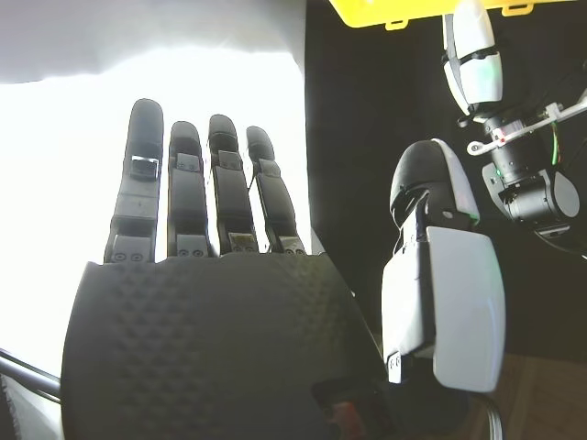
### Estimate the camera's range to the spot at (73, 266). (Unit: mm)
357 millimeters.

